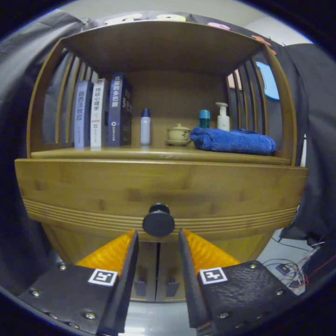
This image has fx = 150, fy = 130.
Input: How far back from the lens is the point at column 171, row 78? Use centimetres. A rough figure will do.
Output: 52 cm
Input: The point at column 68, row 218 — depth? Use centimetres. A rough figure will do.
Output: 18 cm
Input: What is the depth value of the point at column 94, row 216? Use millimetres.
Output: 186 mm
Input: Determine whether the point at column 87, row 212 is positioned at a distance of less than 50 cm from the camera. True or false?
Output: true
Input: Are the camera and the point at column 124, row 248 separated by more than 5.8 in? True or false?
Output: false
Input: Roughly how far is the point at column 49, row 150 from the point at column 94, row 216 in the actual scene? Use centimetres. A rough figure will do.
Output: 24 cm
